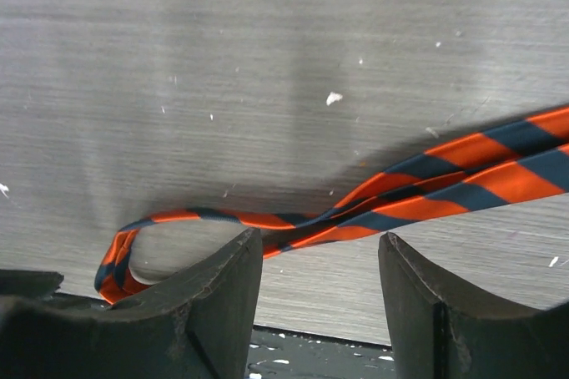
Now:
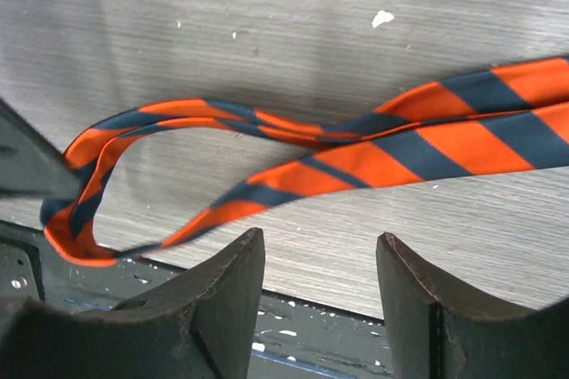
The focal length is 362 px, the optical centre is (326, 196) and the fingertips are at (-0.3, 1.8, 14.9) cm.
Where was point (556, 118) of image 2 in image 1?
[482, 179]
